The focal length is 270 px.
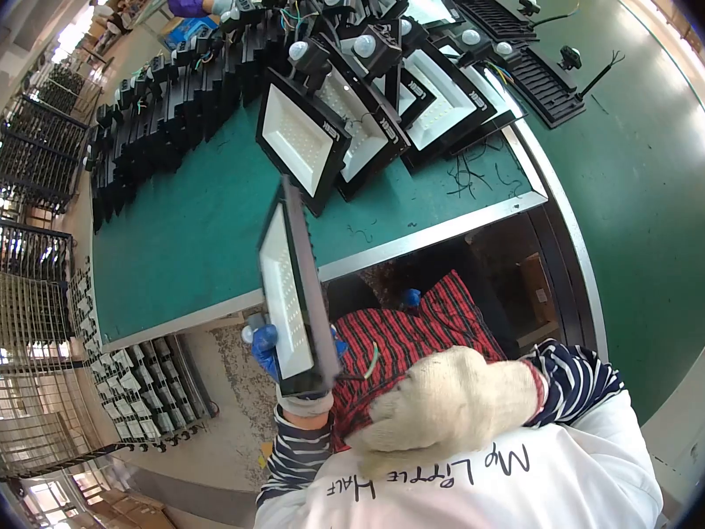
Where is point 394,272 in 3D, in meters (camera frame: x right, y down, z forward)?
(0.171, 0.031, 1.102)

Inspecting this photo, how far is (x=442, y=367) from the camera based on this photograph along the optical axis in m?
0.198

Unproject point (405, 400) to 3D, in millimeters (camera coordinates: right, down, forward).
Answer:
(38, 99, 178)

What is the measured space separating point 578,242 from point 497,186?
0.153 m

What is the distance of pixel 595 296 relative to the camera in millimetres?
274

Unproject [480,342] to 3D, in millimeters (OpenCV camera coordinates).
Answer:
(206, 126, 389)

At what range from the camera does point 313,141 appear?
0.996 ft

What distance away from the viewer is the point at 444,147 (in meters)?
0.301

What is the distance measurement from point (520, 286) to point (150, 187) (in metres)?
1.247

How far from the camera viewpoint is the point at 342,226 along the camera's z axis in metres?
0.350

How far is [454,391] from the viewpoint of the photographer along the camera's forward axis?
0.173 metres

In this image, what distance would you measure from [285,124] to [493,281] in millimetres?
985

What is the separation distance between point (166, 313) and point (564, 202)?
669 millimetres

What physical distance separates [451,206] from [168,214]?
479 mm

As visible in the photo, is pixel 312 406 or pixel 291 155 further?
pixel 291 155

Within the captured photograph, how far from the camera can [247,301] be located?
36.4 cm

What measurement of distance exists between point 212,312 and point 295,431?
21.5cm

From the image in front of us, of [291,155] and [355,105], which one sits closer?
[355,105]

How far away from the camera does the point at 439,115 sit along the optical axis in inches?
11.79

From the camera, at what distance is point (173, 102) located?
31.2 centimetres
